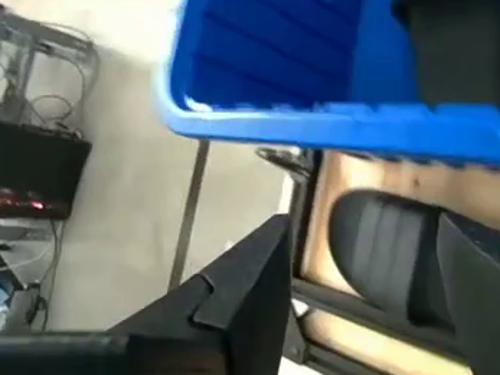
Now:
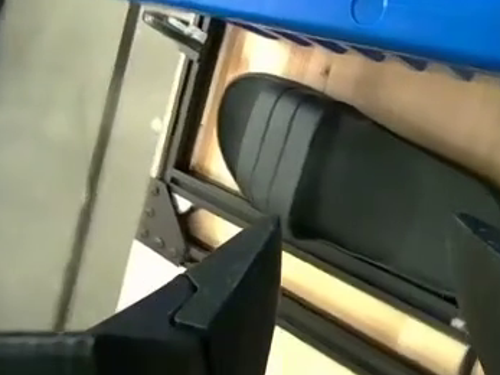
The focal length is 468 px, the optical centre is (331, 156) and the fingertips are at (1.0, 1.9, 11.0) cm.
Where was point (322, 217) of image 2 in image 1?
[431, 302]
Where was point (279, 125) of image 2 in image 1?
[387, 228]
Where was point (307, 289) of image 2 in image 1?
out of view
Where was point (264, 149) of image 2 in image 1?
[376, 250]
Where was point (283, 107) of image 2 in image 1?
[389, 213]
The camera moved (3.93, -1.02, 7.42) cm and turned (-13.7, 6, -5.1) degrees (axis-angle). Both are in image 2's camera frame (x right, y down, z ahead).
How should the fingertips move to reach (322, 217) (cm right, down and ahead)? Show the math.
Match in image 1: (431, 302)
Lens distortion: small
Without the rotation = (431, 302) rotated by (13.7, -6, 5.1) degrees = (370, 190)
Shift in x = 370 - 322 = 48 px
Pixels from centre = 370 - 331 = 39 px
Depth = (focal length · move right - pixels from centre · move ahead) / shift = (468 · 3.93 - 39 · 7.42) / 48 = (1839.24 - 289.38) / 48 = 1549.86 / 48 = 32.3 cm
Right of the camera = (x - centre x) · depth / focal length = (322 - 331) · 32.3 / 468 = -0.6 cm
Down from the camera = (y - centre y) · depth / focal length = (217 - 156) · 32.3 / 468 = 4.2 cm
From the fingertips = (right, down, depth) - fingertips = (-0.6, 4.2, 32.3) - (1.0, 1.9, 11.0) = (-1.6, 2.3, 21.3) cm
Between the fingers? no
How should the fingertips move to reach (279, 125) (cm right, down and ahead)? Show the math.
Match in image 1: (387, 228)
Lens distortion: small
Without the rotation = (387, 228) rotated by (13.7, -6, 5.1) degrees = (336, 118)
Shift in x = 336 - 279 = 57 px
Pixels from centre = 336 - 331 = 5 px
Depth = (focal length · move right - pixels from centre · move ahead) / shift = (468 · 3.93 - 5 · 7.42) / 57 = (1839.24 - 37.1) / 57 = 1802.14 / 57 = 31.6 cm
Right of the camera = (x - centre x) · depth / focal length = (279 - 331) · 31.6 / 468 = -3.5 cm
Down from the camera = (y - centre y) · depth / focal length = (125 - 156) · 31.6 / 468 = -2.1 cm
From the fingertips = (right, down, depth) - fingertips = (-3.5, -2.1, 31.6) - (1.0, 1.9, 11.0) = (-4.5, -4.0, 20.6) cm
Between the fingers? no
